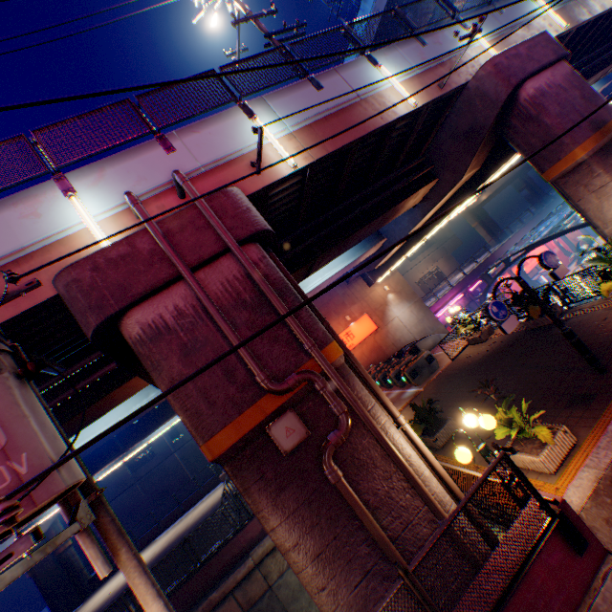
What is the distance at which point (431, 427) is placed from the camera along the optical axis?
10.4 meters

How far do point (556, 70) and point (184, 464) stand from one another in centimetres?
4948

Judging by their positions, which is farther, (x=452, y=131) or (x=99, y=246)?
(x=452, y=131)

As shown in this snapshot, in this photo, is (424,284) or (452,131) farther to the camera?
(424,284)

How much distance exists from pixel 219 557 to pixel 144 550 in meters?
22.8

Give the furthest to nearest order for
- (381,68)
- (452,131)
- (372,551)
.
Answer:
(452,131)
(381,68)
(372,551)

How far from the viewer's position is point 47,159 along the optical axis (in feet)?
23.4

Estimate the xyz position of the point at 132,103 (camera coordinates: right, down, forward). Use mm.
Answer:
(-4429, -5161, 7809)

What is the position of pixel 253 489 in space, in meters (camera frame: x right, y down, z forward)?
(-0.91, 3.21, 5.36)

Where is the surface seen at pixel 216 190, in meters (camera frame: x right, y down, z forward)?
(-1.35, -1.74, 4.62)

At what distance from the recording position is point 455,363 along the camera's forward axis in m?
15.6

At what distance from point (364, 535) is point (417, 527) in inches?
40.7

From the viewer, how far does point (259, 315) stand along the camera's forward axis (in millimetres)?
6219

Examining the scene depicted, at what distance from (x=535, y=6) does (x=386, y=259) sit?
45.2ft

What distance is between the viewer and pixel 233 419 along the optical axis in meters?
5.55

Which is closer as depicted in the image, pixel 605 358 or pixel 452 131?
pixel 605 358

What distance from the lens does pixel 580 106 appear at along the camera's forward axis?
10.6 metres

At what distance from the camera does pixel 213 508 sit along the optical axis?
2406 cm

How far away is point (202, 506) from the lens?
27734 mm

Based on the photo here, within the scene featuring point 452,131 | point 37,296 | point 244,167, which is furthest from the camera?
point 452,131

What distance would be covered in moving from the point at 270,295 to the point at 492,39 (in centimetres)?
1442

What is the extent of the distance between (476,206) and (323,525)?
53.8 metres

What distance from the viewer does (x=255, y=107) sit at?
8.73 meters
